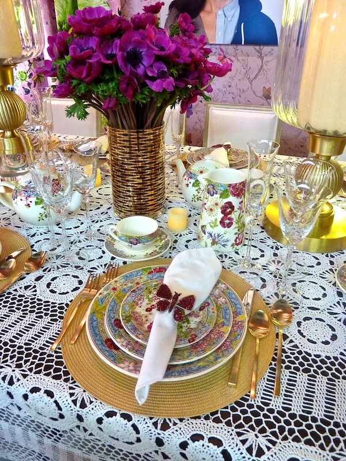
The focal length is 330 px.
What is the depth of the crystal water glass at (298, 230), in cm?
60.8
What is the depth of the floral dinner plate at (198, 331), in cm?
59.0
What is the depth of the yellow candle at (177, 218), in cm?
88.0
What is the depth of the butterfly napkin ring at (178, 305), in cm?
54.2
